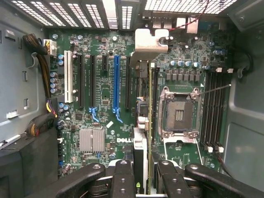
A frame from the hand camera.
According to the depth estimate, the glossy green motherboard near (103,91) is 0.286 meters from the camera.
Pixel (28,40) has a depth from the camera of 0.206 meters.
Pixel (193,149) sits 0.309 meters from the camera.
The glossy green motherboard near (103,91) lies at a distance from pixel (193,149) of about 0.200 meters.
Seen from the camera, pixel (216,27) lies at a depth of 0.266 meters.
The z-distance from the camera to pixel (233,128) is 0.288 meters.
